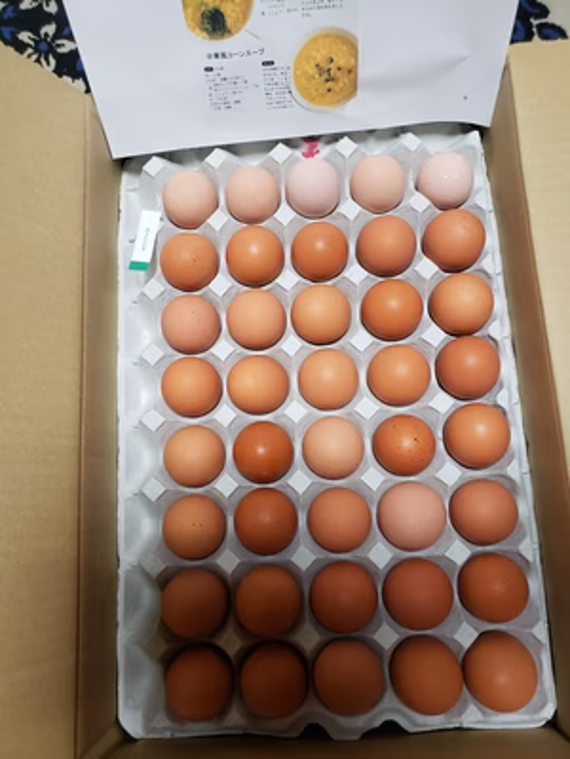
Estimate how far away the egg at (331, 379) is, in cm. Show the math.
Edges: (328, 348), (328, 410)
True size ≈ 4.5 cm
Size in the image = 410 - 348 = 62 px
Focal length ≈ 570 px
Distance = focal length × true size / size in the image = 570 × 4.5 / 62 = 41.4 cm
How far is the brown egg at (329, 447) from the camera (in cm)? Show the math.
Edges: (333, 416), (333, 479)
True size ≈ 4.5 cm
Size in the image = 479 - 416 = 63 px
Distance = focal length × true size / size in the image = 570 × 4.5 / 63 = 40.7 cm
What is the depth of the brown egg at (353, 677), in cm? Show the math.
Edges: (348, 639), (348, 716)
True size ≈ 5.0 cm
Size in the image = 716 - 639 = 77 px
Distance = focal length × true size / size in the image = 570 × 5.0 / 77 = 37.0 cm
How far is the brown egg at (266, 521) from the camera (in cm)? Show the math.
Edges: (266, 487), (266, 555)
True size ≈ 4.7 cm
Size in the image = 555 - 487 = 68 px
Distance = focal length × true size / size in the image = 570 × 4.7 / 68 = 39.4 cm
